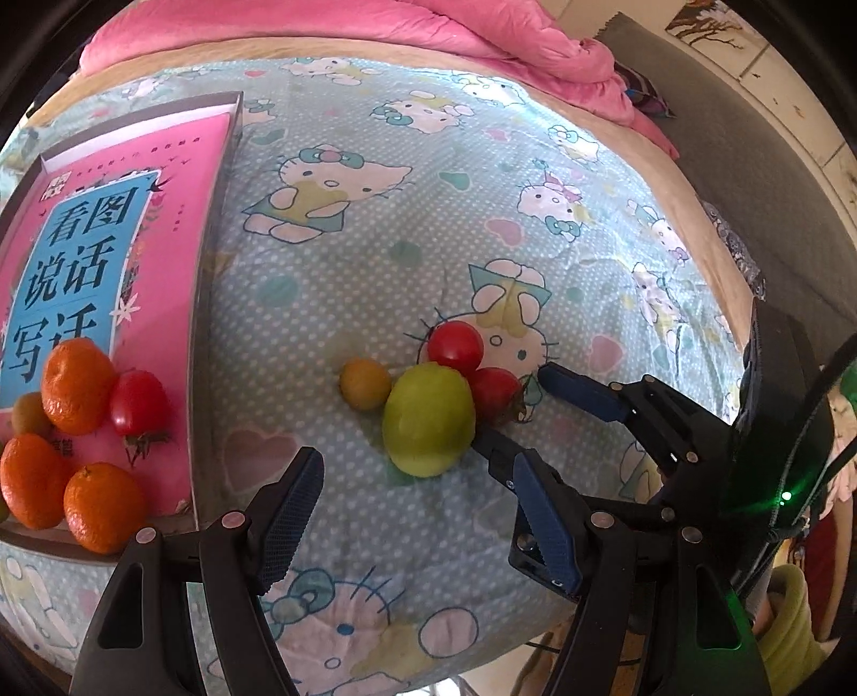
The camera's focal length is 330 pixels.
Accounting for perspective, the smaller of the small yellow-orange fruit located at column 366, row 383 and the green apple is the small yellow-orange fruit.
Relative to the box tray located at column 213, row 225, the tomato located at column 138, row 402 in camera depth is closer.
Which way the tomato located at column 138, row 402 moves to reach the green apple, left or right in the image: right.
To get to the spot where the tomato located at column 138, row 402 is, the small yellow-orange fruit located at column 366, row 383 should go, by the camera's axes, 8.3 cm to the left, 0.6 cm down and 5.3 cm back.
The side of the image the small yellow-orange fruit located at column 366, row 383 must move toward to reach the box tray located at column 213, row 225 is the left.
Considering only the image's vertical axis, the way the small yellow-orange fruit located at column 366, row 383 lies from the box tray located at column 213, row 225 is down.
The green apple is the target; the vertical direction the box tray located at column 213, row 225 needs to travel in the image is down.
